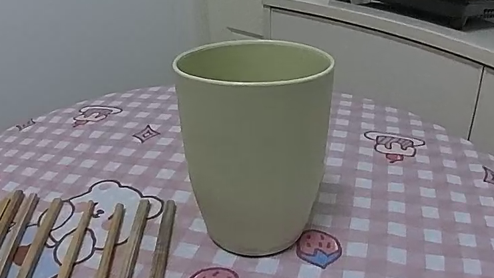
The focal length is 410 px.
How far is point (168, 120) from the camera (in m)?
0.382
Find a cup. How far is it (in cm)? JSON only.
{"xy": [255, 102], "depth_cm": 16.6}
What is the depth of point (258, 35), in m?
1.412
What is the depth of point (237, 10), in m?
1.440
